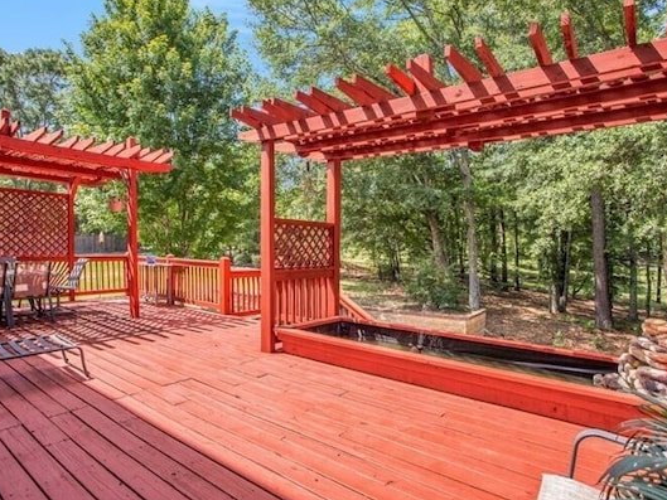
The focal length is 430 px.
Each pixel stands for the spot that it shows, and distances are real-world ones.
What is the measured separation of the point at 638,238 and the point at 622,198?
92cm

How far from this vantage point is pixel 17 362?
4.20m

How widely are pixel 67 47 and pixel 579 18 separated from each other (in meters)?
11.8

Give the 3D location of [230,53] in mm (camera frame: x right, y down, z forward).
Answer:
(-2727, -5179, 11137)

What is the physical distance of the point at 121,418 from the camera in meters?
2.88

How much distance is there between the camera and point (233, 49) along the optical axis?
1123 centimetres

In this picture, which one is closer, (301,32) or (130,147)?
(130,147)

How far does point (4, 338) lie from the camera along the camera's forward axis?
5098mm

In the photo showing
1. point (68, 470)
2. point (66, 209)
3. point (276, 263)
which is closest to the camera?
point (68, 470)

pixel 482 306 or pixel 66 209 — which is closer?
pixel 66 209

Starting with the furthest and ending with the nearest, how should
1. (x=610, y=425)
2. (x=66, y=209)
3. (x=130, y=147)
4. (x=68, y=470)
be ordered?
(x=66, y=209), (x=130, y=147), (x=610, y=425), (x=68, y=470)

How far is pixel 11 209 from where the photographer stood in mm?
7201

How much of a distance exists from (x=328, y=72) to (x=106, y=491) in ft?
35.0

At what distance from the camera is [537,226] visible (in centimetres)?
1059

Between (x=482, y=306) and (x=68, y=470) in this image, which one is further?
(x=482, y=306)

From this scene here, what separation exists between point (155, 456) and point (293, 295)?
277cm

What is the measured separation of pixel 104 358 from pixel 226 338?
1.41m

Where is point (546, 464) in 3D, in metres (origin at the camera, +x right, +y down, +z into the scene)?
(1.14, 1.15, 2.35)

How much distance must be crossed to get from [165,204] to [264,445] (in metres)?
8.54

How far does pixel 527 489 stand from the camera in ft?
6.88

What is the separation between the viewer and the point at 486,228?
649 inches

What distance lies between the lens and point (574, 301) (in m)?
14.3

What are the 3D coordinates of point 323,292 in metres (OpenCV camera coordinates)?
(-0.13, 0.54, 5.39)
